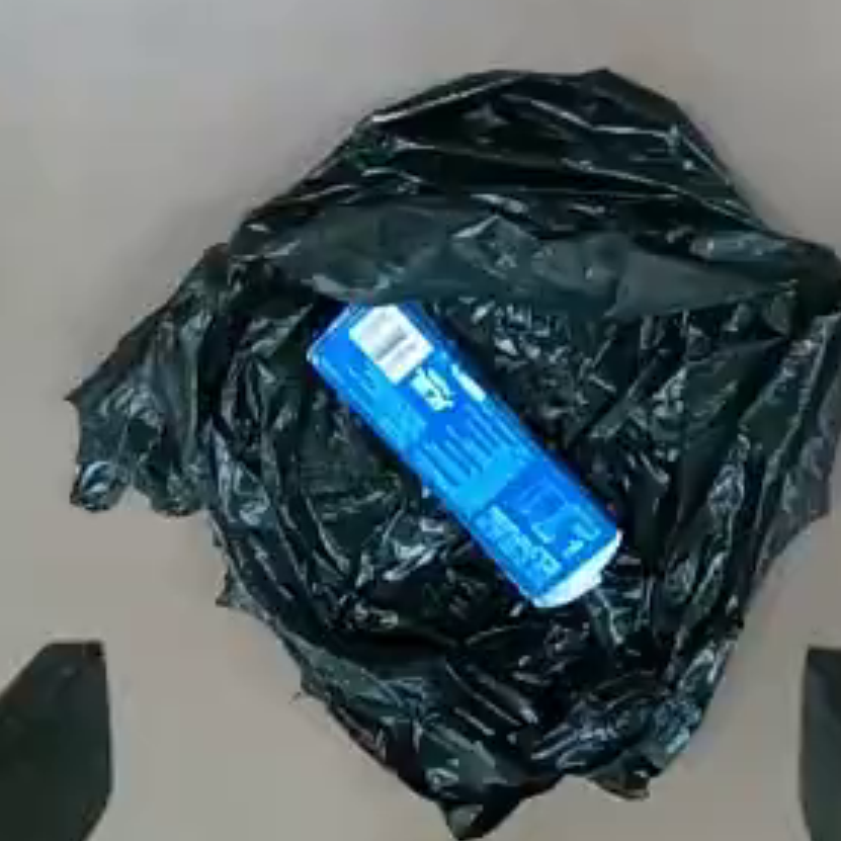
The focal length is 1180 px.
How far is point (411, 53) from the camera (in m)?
0.606
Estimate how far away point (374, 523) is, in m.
0.651
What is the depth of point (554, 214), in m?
0.584
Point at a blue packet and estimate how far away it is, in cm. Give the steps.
Location: (463, 456)
Endpoints: (340, 312), (594, 585)
Size in the image = √((594 - 340)² + (585 - 312)²) = 373 px
True size ≈ 19.0 cm
Distance from the camera = focal length × true size / size in the image = 1180 × 19.0 / 373 = 60.1 cm
